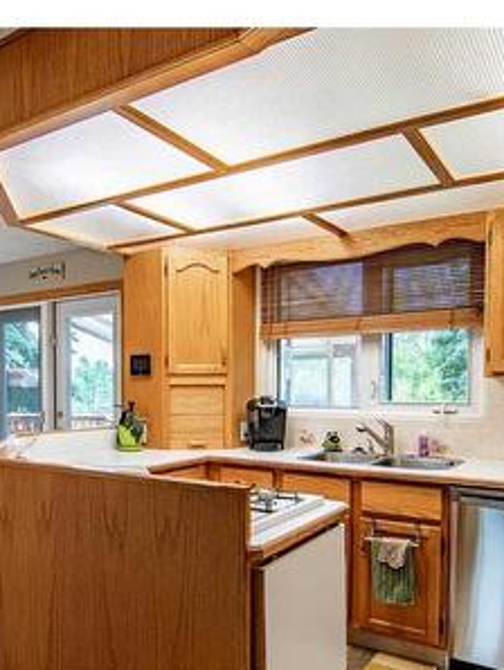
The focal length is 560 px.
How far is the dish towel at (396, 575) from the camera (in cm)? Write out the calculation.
Opposite edges: (393, 536), (393, 605)
Physical size ≈ 31.9 cm
Size in the image = 605 − 536 = 69 px
Distance from the camera = focal length × physical size ÷ size in the image = 560 × 31.9 ÷ 69 = 258.9 cm
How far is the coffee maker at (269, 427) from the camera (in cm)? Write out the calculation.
Opposite edges: (266, 395), (266, 451)
Physical size ≈ 35.3 cm
Size in the image = 451 − 395 = 56 px
Distance from the camera = focal length × physical size ÷ size in the image = 560 × 35.3 ÷ 56 = 353.0 cm
